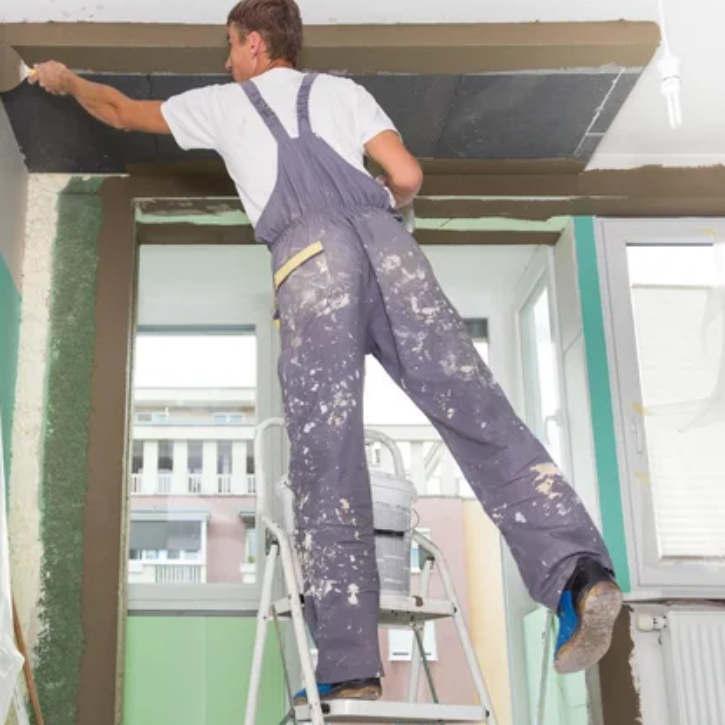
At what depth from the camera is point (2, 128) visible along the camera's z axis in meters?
2.70

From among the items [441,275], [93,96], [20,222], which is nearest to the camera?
[93,96]

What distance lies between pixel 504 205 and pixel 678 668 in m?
1.44

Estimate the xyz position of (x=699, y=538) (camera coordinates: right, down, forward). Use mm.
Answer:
(938, 494, 2878)

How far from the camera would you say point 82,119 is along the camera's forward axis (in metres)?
2.78

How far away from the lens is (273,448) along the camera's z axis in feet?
10.6

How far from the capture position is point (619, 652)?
2.72 m

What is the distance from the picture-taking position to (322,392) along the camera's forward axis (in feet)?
6.18

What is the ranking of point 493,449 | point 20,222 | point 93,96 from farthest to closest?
1. point 20,222
2. point 93,96
3. point 493,449

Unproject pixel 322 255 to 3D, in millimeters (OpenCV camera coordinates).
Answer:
(-78, -202, 1955)

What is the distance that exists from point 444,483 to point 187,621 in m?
1.07

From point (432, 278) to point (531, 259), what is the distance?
1.57 meters

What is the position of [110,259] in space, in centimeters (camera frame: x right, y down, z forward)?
(-74, -30, 297)

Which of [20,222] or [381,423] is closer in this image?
[20,222]

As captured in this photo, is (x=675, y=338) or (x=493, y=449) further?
(x=675, y=338)

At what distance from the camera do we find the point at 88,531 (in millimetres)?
2654

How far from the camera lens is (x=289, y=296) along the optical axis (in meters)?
1.97

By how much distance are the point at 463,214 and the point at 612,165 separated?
0.49 meters

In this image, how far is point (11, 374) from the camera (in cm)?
273

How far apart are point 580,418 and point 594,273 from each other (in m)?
0.46

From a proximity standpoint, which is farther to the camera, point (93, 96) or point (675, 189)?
point (675, 189)

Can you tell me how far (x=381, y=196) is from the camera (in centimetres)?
207

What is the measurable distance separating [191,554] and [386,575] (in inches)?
50.1
